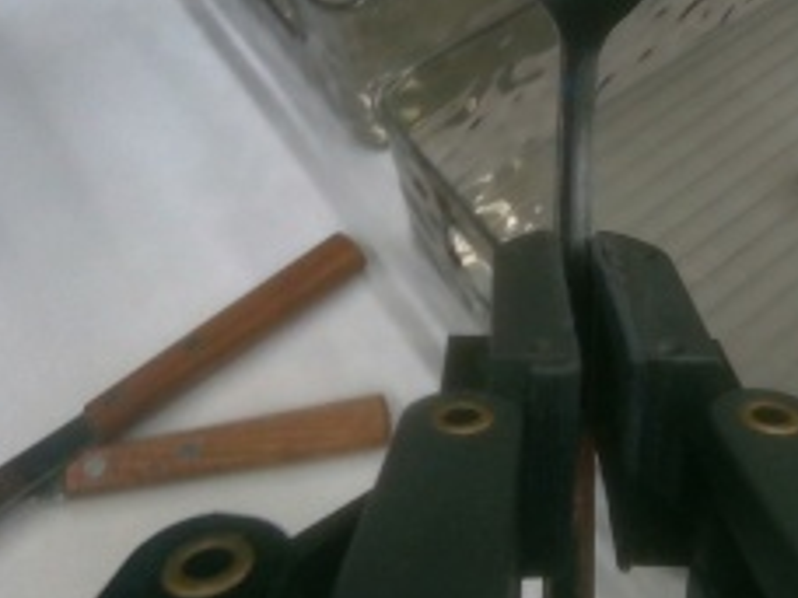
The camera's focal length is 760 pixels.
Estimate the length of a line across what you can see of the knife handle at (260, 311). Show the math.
Physical size ~ 9.9 cm
Edge pixels: (88, 429), (357, 245)
Size in the image = sqrt((357 - 88)**2 + (429 - 245)**2) = 326 px
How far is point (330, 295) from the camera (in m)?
0.265
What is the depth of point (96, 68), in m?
0.311
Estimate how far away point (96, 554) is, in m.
0.227
